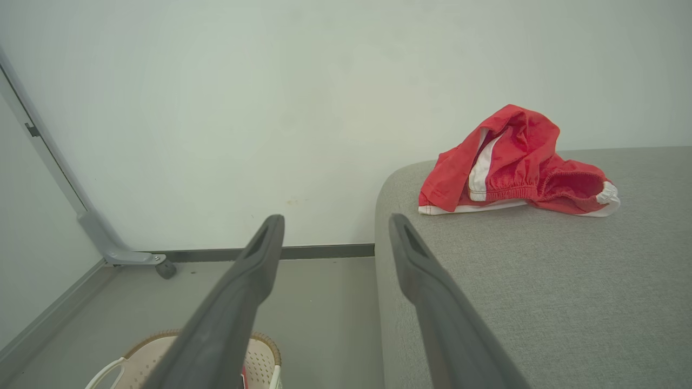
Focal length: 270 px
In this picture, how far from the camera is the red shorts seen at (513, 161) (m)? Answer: The camera is 0.331 m from the red shorts seen at (513, 161).
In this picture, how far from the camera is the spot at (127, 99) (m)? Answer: The camera is 0.613 m from the spot at (127, 99).
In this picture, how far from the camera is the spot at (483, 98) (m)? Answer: The camera is 0.566 m from the spot at (483, 98).
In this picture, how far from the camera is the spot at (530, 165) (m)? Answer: The camera is 0.321 m from the spot at (530, 165).
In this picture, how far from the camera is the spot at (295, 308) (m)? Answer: The camera is 0.698 m from the spot at (295, 308).
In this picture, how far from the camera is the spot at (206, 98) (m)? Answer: The camera is 0.603 m from the spot at (206, 98).
